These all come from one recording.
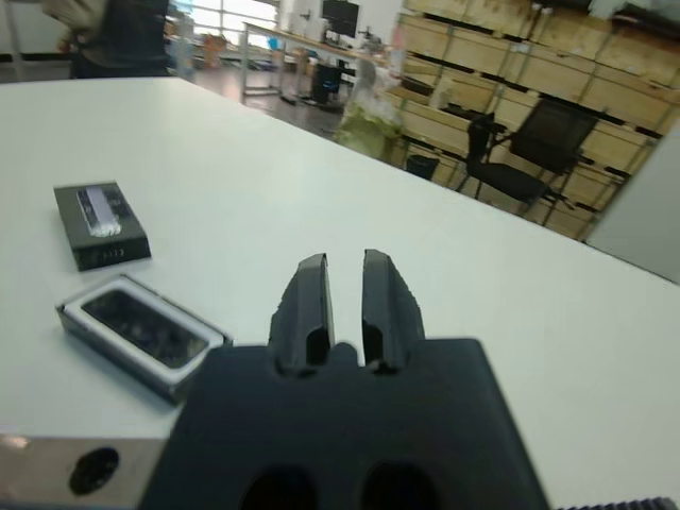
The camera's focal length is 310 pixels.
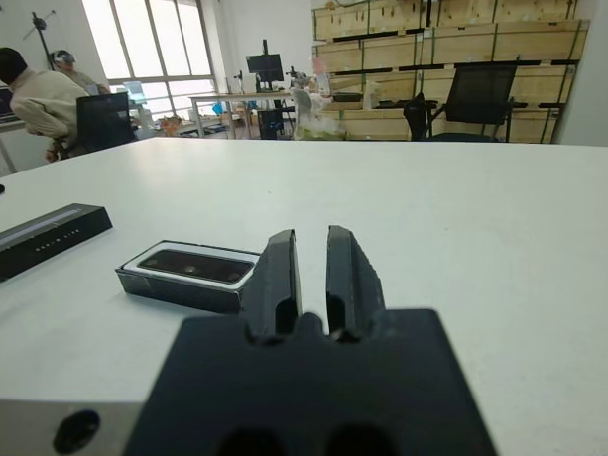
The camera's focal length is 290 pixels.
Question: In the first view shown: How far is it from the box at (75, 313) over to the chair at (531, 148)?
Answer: ~2.44 m

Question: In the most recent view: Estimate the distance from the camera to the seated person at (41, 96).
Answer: ~1.82 m

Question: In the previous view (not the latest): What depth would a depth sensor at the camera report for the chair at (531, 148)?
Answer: ~2.05 m

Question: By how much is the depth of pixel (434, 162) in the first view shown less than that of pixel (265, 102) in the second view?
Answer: 1.30 m

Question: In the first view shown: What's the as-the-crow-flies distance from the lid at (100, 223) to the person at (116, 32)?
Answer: ~2.08 m

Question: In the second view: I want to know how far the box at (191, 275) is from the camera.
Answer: ~0.21 m

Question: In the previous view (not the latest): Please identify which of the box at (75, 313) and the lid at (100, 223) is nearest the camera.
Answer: The box

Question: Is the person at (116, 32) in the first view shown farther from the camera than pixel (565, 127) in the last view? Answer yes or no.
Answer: No

